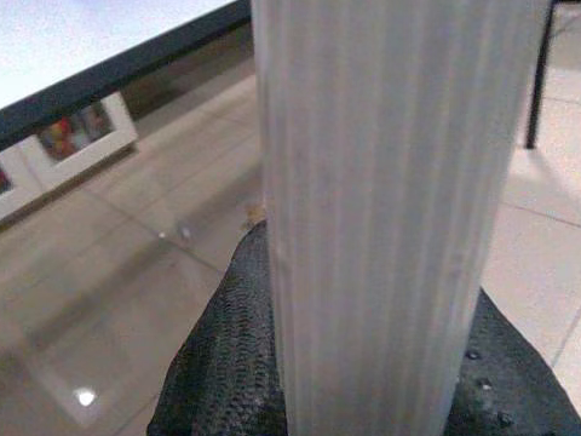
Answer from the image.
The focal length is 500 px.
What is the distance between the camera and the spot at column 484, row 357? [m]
0.063
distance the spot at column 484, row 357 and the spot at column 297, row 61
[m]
0.044
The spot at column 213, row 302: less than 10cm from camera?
yes
